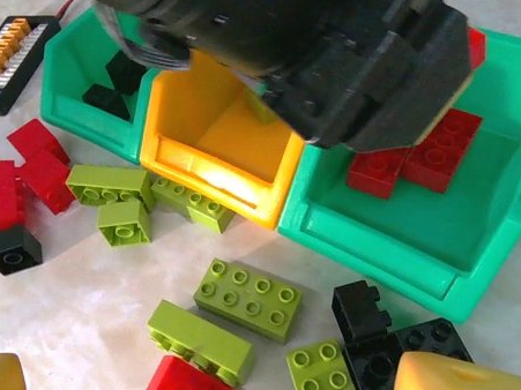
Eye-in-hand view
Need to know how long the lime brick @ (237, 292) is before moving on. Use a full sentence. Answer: From one end to the other, the lime brick @ (237, 292) is roughly 6.3cm.
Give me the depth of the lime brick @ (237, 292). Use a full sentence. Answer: In this image, the depth of the lime brick @ (237, 292) is roughly 29.2cm.
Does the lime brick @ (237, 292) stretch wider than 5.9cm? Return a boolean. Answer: False
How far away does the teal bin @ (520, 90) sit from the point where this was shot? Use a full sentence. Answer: From the look of it, the teal bin @ (520, 90) is 30.8cm from the camera.
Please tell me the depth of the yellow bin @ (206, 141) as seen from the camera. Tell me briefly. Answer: The depth of the yellow bin @ (206, 141) is 38.8cm.
